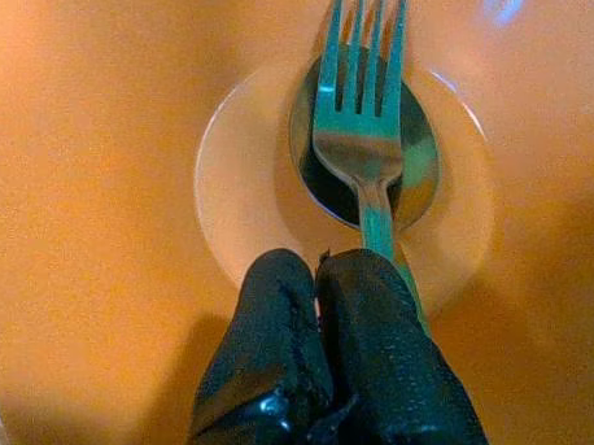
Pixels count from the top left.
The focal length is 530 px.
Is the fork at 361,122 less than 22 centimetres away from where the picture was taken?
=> Yes.
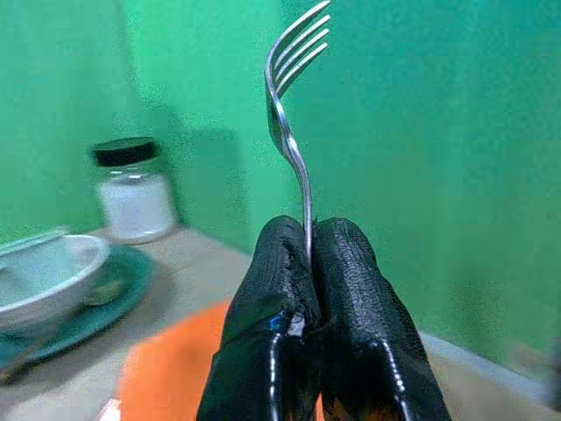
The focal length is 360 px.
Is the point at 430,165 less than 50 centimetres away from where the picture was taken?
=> Yes.
